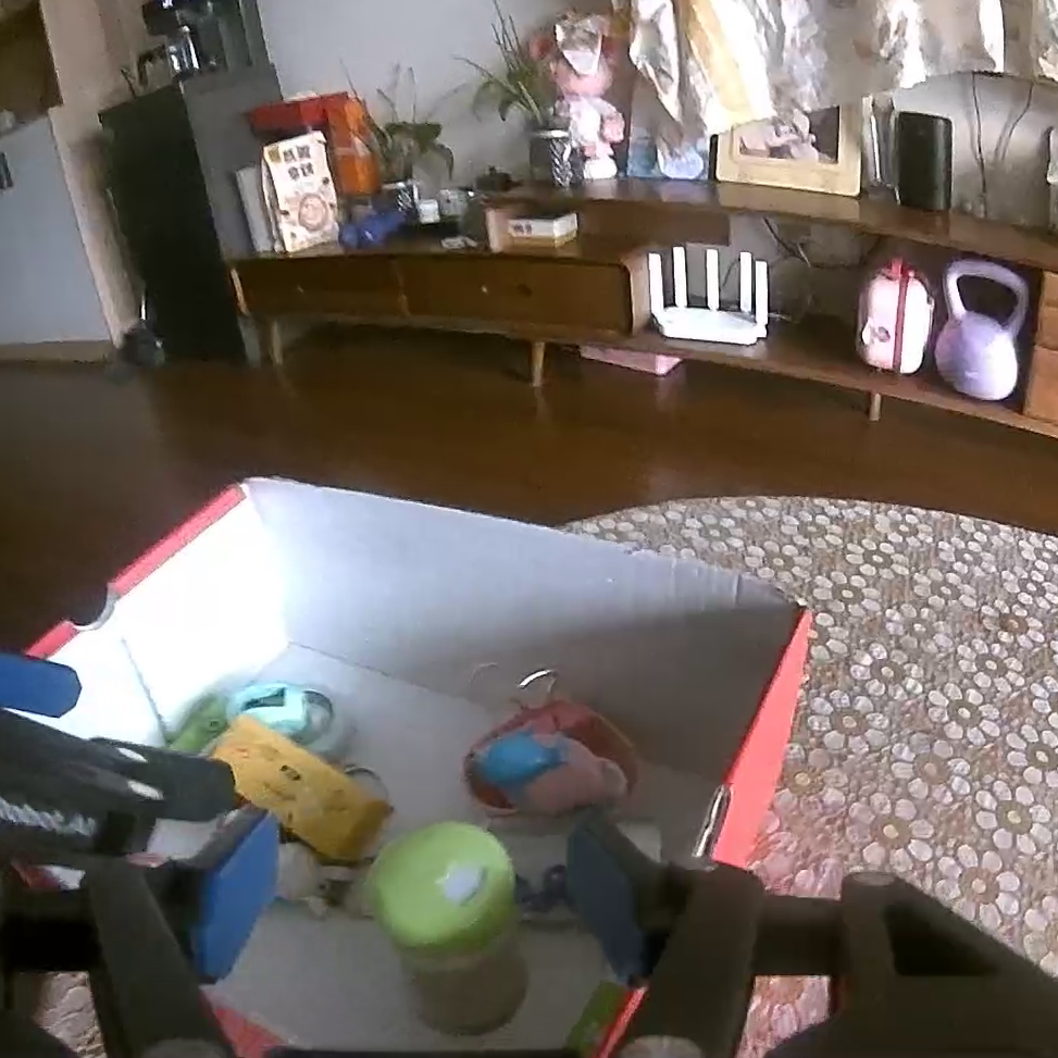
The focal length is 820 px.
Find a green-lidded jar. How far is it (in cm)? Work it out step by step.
Location: (445, 880)
Opposite edges: (399, 954), (515, 901)
Apparent span = √((515 - 399)² + (954 - 901)²) = 128 px
Physical span ≈ 3.9 cm
Depth = focal length × physical span / apparent span = 820 × 3.9 / 128 = 25.0 cm
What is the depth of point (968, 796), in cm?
30.8
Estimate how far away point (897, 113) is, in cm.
118.3
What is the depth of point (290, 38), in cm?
186.6
